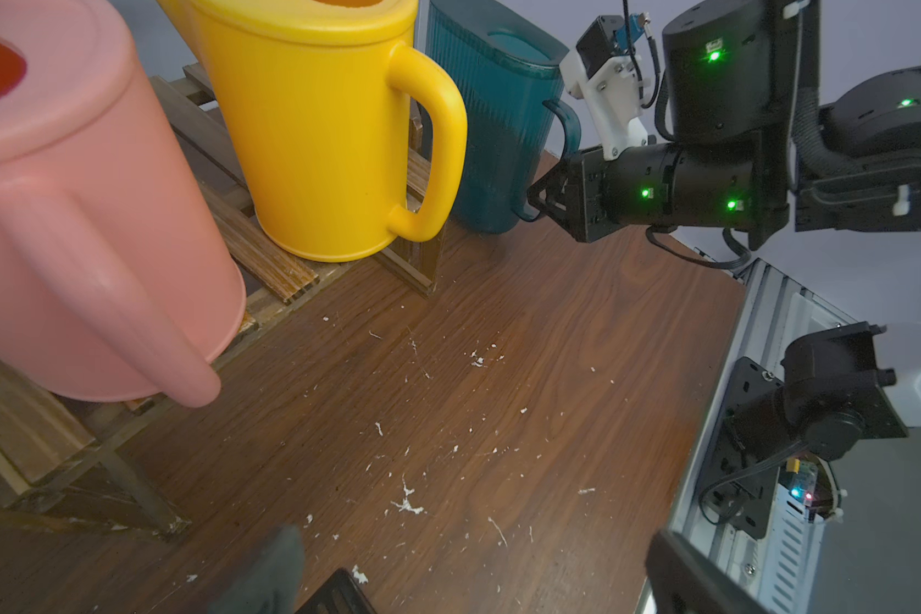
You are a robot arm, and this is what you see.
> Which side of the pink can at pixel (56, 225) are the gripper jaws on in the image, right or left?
right
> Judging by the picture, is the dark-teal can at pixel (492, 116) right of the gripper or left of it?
right
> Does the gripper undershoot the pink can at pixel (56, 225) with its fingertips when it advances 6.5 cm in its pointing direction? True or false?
False.
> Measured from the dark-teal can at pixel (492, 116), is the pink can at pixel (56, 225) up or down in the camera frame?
down
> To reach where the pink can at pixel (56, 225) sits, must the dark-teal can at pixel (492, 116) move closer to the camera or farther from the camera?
closer
